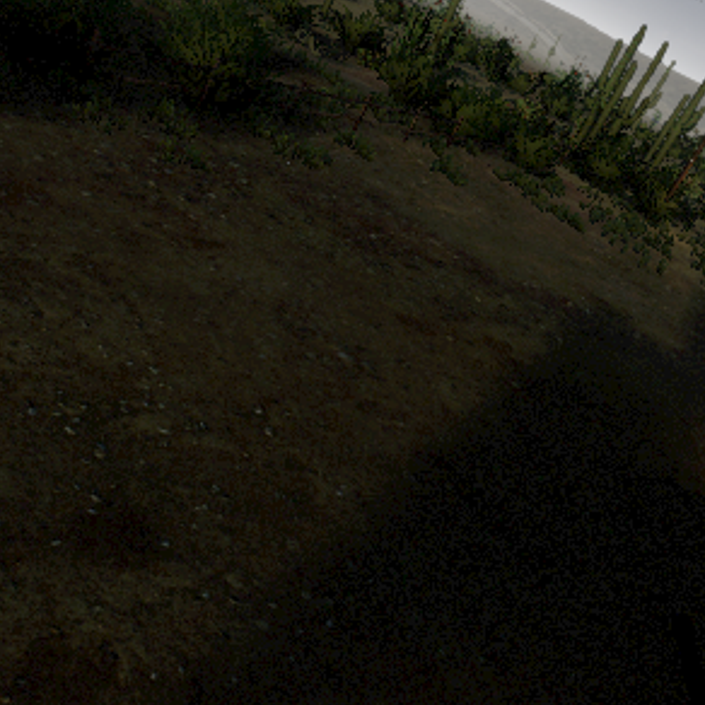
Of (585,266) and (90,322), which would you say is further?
(585,266)

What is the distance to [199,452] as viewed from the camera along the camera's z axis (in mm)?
5850

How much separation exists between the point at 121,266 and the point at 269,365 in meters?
1.80

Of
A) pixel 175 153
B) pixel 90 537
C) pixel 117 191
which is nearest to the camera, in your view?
pixel 90 537

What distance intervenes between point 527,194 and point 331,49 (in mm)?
12030

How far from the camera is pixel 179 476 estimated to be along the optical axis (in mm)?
5543

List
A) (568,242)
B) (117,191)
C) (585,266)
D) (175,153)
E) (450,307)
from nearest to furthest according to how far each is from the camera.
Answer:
(117,191)
(450,307)
(175,153)
(585,266)
(568,242)

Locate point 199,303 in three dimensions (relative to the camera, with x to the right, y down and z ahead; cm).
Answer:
(-146, -51, 766)

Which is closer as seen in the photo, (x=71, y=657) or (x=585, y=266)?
(x=71, y=657)

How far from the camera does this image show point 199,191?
1065 centimetres

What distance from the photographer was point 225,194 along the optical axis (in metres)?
11.1

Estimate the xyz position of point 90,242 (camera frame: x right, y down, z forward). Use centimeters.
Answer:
(-258, -113, 793)

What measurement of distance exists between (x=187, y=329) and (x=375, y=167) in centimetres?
1019

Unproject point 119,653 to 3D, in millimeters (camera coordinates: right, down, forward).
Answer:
(-1190, 1545, 4212)

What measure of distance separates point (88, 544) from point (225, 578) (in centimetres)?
83

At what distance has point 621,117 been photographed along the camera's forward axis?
4061cm

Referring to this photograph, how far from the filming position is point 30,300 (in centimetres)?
653

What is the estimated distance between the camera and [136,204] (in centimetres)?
929

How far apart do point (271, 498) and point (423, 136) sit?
706 inches

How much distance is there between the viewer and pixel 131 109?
12.9 meters

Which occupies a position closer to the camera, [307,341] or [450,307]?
[307,341]

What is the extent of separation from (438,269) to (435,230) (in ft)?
7.30

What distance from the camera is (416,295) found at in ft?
34.2
